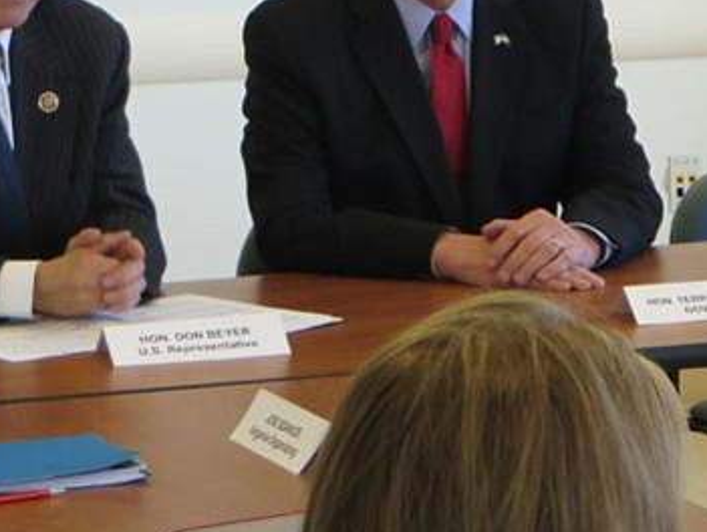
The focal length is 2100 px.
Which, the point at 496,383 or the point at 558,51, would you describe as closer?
the point at 496,383

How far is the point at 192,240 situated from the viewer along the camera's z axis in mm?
5354

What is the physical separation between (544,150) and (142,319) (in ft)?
3.13

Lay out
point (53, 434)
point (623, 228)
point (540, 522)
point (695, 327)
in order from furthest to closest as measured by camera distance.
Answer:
1. point (623, 228)
2. point (695, 327)
3. point (53, 434)
4. point (540, 522)

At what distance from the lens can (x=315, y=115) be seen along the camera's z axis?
12.0 ft

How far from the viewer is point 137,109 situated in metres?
5.24

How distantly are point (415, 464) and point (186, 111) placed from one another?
164 inches

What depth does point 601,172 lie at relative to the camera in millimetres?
3713

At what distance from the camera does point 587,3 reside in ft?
12.5

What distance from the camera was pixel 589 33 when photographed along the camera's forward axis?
3.78 metres

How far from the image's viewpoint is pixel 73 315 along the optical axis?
3.11 metres

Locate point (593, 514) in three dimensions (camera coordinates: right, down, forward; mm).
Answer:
(134, 139, 1174)

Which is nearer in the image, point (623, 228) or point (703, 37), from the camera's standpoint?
point (623, 228)

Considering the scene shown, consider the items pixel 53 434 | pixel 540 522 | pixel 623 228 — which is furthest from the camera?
pixel 623 228

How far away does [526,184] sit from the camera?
3736 millimetres

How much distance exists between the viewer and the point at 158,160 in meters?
5.29

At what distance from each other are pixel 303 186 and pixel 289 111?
0.49 feet

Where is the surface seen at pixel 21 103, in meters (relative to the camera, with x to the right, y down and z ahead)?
(-0.55, -0.27, 3.50)

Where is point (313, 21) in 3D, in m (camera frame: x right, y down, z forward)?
(-0.07, -0.43, 3.69)

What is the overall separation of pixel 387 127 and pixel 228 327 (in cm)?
88

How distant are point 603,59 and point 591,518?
2688mm

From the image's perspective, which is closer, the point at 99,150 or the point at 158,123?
the point at 99,150

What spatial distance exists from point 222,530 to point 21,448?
43 cm
